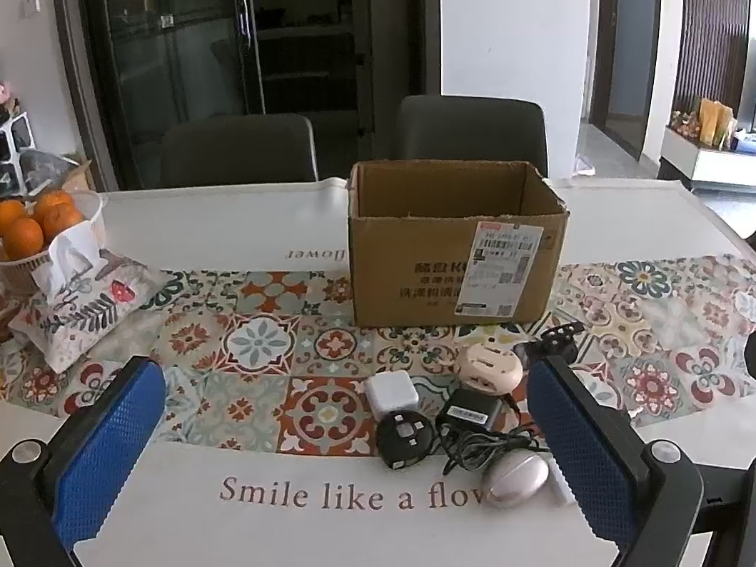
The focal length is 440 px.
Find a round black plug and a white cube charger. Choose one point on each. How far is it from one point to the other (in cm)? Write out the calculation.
Round black plug: at (402, 438), depth: about 36.5 cm
White cube charger: at (392, 391), depth: about 40.9 cm
Offset in the image plane: about 3.1 cm
Depth offset = 40.9 - 36.5 = 4.4 cm
Total distance = sqrt(offset in the image plane^2 + depth offset^2) = sqrt(3.1^2 + 4.4^2) = 5.4 cm
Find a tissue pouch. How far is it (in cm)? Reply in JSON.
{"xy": [87, 304], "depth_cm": 49.9}
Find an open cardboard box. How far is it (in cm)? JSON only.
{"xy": [455, 243], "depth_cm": 44.6}
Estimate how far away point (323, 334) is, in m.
0.523
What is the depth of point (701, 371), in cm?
39.3
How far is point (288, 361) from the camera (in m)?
0.488
